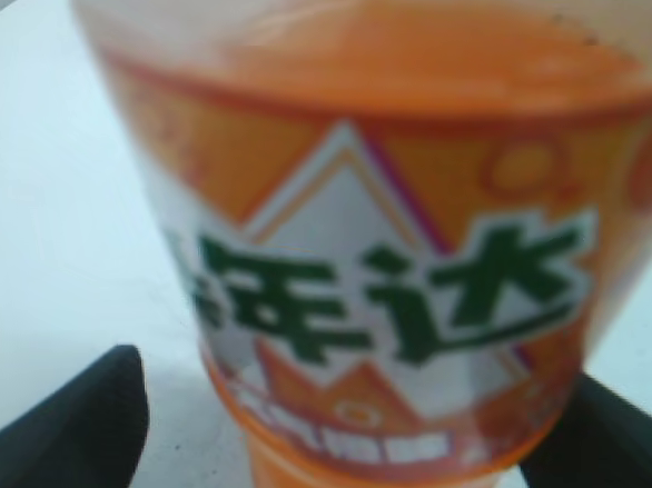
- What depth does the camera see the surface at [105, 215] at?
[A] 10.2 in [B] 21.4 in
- A
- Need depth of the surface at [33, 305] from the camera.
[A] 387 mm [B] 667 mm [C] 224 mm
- C
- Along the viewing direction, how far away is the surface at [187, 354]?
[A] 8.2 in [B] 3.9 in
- A
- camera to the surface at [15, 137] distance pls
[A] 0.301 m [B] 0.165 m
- A
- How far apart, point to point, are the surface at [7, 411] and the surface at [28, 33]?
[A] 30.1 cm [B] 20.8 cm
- A
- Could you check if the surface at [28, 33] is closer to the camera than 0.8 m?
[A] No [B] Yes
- B
